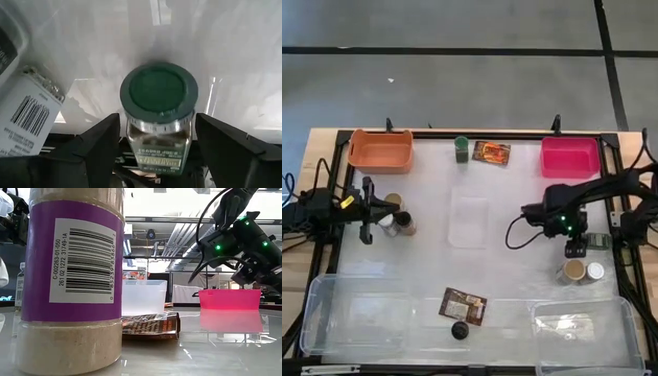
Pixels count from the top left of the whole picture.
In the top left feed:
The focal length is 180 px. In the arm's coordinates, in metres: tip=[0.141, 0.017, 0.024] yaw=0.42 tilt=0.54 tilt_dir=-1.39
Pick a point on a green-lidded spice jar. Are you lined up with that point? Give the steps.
Green-lidded spice jar: at (160, 114)
Spot straight below the gripper: (160, 119)
Offset right in the picture: about 0.000 m
Offset up in the picture: about 0.019 m
Picture right, in the arm's axes = (cos(yaw), sin(yaw)) = (cos(0.42), sin(0.42)) = (0.913, 0.408)
Picture up, in the arm's axes = (-sin(yaw), cos(yaw)) = (-0.408, 0.913)
Move = offset right * picture right + offset up * picture up = 0.000 * (0.913, 0.408) + 0.019 * (-0.408, 0.913) = (-0.008, 0.017) m
Goal = tip + move = (0.141, 0.017) + (-0.008, 0.017) = (0.133, 0.034) m
Length of the move = sqrt((-0.008)^2 + 0.017^2) = 0.019 m
Lined up (within 0.02 m)? 0.019 < 0.02, so yes
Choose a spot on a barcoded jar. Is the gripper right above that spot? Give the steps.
Barcoded jar: at (16, 117)
Spot straight below the gripper: (160, 119)
Offset right in the picture: about -0.095 m
Offset up in the picture: about -0.008 m
Picture right, in the arm's axes = (cos(yaw), sin(yaw)) = (cos(0.42), sin(0.42)) = (0.913, 0.408)
Picture up, in the arm's axes = (-sin(yaw), cos(yaw)) = (-0.408, 0.913)
Move = offset right * picture right + offset up * picture up = -0.095 * (0.913, 0.408) + (-0.008) * (-0.408, 0.913) = (-0.083, -0.046) m
Goal = tip + move = (0.141, 0.017) + (-0.083, -0.046) = (0.058, -0.029) m
Length of the move = sqrt((-0.083)^2 + (-0.046)^2) = 0.095 m
Lined up (within 0.02 m)? 0.095 >= 0.02, so no
